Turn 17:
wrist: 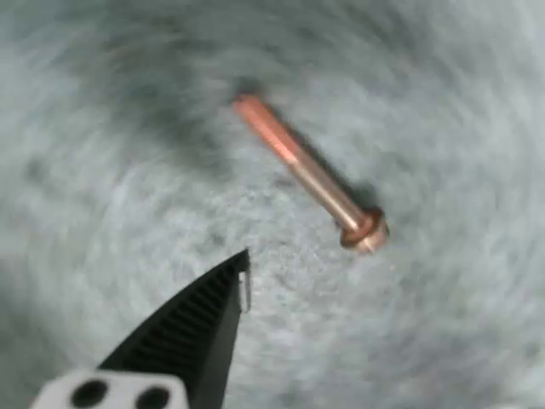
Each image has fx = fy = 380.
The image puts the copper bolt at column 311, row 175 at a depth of 143 millimetres.
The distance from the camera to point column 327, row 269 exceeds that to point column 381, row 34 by 22 millimetres.
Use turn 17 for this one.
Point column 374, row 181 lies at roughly 151 millimetres from the camera.
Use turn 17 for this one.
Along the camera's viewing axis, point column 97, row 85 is 128 millimetres out.
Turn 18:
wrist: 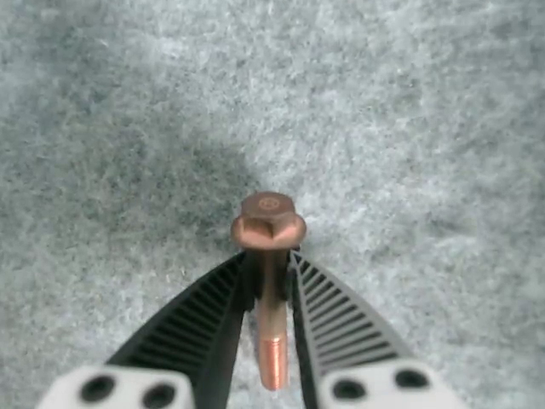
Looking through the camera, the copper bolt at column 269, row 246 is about 105 millimetres away.
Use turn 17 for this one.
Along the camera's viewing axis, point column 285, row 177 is 145 millimetres out.
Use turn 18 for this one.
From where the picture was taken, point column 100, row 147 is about 134 millimetres away.
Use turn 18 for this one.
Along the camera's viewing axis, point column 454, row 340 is 130 millimetres out.
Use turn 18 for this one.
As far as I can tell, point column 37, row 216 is 141 millimetres from the camera.
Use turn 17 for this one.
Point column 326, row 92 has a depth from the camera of 139 millimetres.
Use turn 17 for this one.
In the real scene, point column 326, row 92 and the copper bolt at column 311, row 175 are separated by 30 millimetres, point to point.
